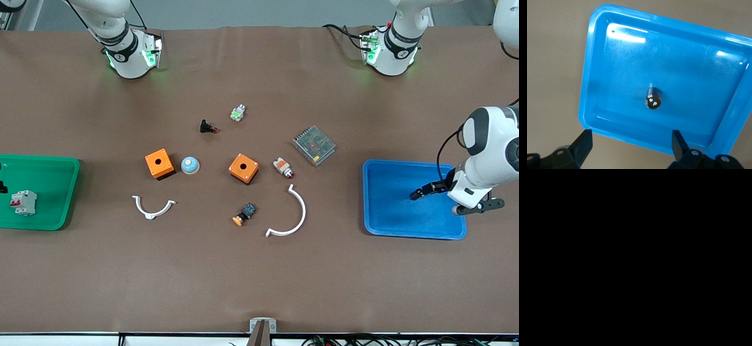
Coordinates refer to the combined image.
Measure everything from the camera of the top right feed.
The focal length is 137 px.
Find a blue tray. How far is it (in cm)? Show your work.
Pixel: (597, 70)
Endpoints: (650, 148), (681, 21)
Apparent span = sqrt((681 - 650)^2 + (148 - 21)^2) = 131 px
True span: about 26.4 cm
Distance = focal length * true span / apparent span = 137 * 26.4 / 131 = 27.6 cm
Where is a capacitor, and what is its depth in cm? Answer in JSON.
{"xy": [652, 99], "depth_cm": 25.2}
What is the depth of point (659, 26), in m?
0.241
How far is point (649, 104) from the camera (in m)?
0.256
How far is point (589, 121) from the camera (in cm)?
30.9
